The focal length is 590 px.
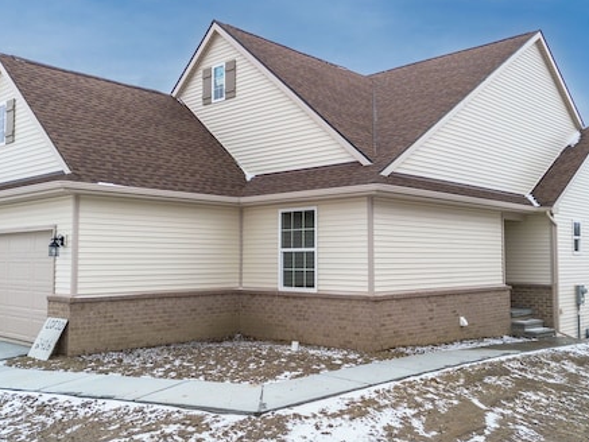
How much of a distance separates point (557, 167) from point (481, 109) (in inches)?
149

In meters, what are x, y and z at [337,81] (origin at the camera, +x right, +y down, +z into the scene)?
(1.20, -3.87, 16.37)

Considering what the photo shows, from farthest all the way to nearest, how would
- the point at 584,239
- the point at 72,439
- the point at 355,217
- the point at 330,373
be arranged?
the point at 584,239, the point at 355,217, the point at 330,373, the point at 72,439

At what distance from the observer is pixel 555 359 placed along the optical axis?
11464 millimetres

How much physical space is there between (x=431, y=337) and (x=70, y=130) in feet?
28.4

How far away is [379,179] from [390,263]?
66.6 inches

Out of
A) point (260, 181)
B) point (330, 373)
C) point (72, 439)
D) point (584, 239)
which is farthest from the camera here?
point (584, 239)

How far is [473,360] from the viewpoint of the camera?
406 inches

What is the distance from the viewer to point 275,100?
13.9 meters

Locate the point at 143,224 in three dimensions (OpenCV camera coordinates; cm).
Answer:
(-306, 7, 1204)

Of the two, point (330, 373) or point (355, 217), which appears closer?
point (330, 373)

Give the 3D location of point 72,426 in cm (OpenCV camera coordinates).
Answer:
(-259, 240, 693)

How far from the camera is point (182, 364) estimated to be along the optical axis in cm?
1009

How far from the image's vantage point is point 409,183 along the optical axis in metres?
11.6

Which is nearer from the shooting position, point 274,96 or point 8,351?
point 8,351

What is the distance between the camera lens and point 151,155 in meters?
13.1

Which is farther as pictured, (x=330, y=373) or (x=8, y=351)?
(x=8, y=351)

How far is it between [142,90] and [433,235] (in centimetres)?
908

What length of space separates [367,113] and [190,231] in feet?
17.4

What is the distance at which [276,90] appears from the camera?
45.5ft

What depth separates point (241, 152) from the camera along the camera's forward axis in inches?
576

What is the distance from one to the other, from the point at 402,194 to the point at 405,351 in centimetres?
301

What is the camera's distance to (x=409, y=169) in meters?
12.1
